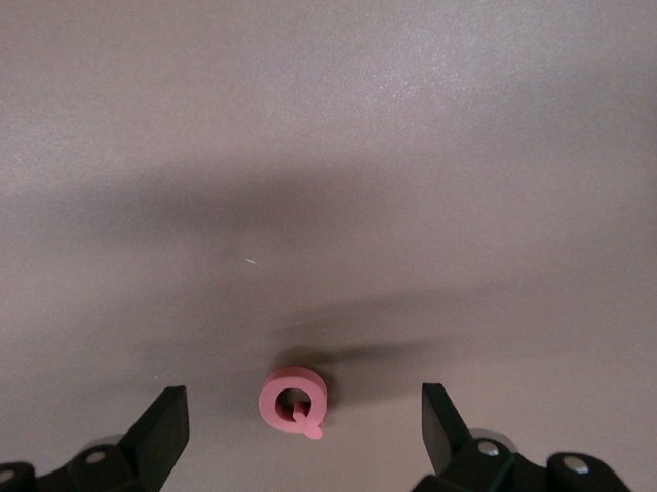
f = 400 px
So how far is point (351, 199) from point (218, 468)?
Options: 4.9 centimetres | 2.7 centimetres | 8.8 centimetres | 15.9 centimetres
15.9 centimetres
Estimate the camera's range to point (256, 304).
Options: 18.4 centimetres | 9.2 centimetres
18.4 centimetres
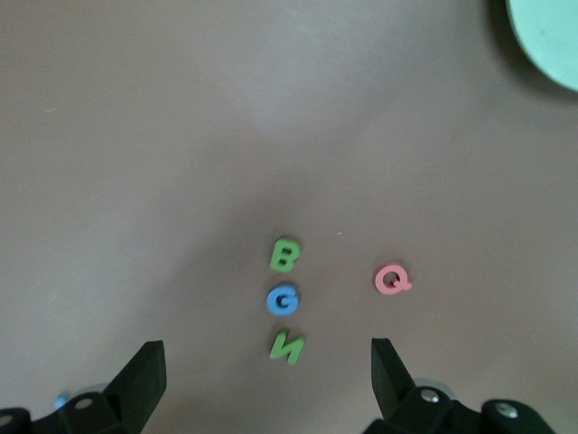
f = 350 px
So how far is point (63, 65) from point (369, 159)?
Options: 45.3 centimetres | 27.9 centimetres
27.9 centimetres
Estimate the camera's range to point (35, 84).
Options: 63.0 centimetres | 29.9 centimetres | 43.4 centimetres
29.9 centimetres
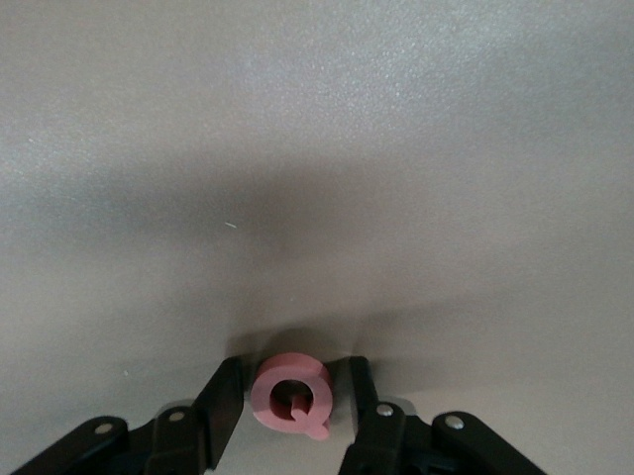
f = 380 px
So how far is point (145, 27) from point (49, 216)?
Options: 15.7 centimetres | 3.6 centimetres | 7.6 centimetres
7.6 centimetres
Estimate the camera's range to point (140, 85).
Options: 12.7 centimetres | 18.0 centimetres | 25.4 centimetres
12.7 centimetres
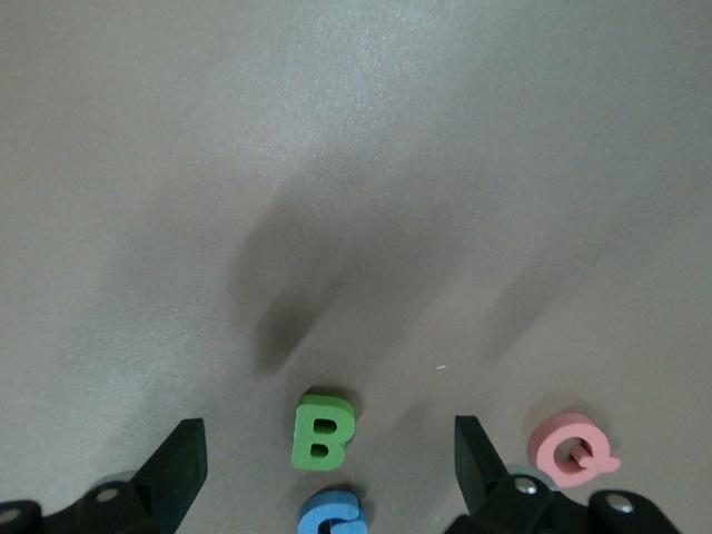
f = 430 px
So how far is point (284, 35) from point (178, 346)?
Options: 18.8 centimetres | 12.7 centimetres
12.7 centimetres
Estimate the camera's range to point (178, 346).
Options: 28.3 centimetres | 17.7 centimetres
17.7 centimetres
